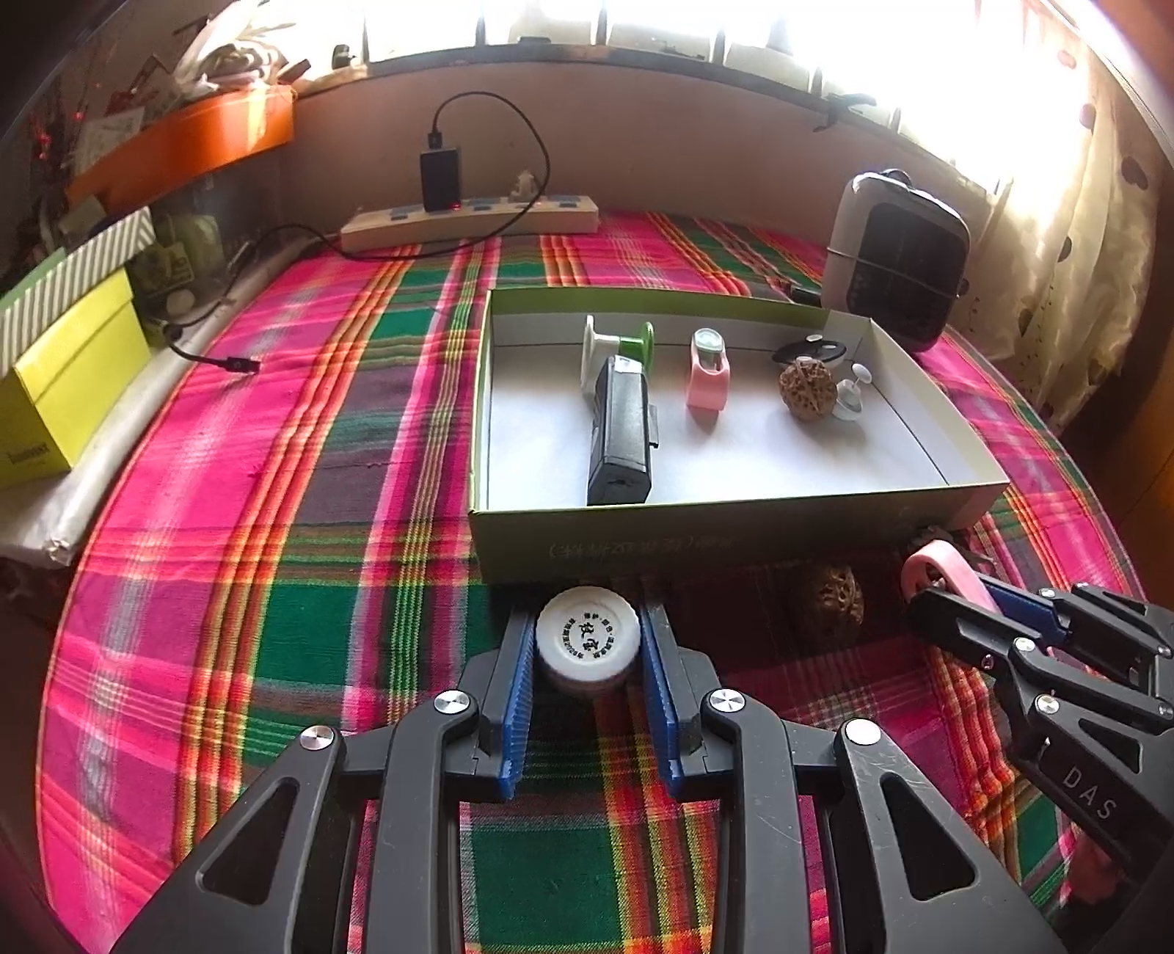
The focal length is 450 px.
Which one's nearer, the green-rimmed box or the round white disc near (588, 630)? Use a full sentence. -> Between the green-rimmed box and the round white disc near (588, 630), the one closer to the camera is the round white disc.
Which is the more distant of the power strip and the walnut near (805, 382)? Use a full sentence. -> Given the power strip and the walnut near (805, 382), the farther one from the lens is the power strip.
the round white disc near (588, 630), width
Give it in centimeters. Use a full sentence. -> Side to side, the width of the round white disc near (588, 630) is about 2.5cm.
